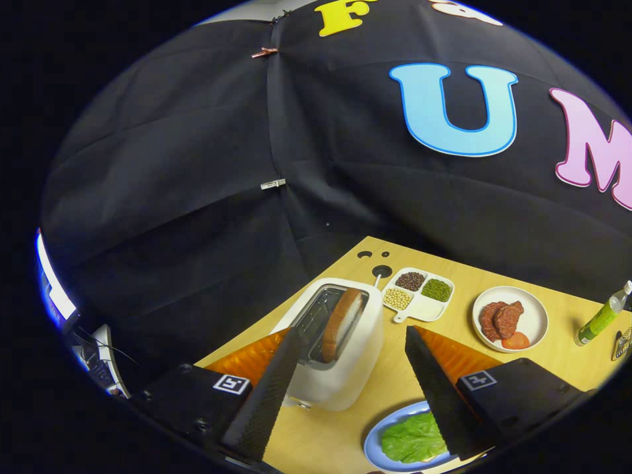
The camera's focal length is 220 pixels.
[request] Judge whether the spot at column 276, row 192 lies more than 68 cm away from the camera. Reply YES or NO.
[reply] YES
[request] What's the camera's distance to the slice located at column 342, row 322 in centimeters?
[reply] Roughly 22.0 cm.
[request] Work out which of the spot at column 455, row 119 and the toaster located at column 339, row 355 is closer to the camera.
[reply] The toaster located at column 339, row 355, I think.
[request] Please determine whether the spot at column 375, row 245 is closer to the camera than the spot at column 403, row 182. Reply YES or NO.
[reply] NO
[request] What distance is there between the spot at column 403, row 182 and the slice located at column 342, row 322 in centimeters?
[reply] I'd say 51.6 cm.
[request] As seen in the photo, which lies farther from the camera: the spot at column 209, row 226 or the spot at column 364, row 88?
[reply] That's the spot at column 209, row 226.
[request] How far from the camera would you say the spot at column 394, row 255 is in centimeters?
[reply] Around 61.4 cm.
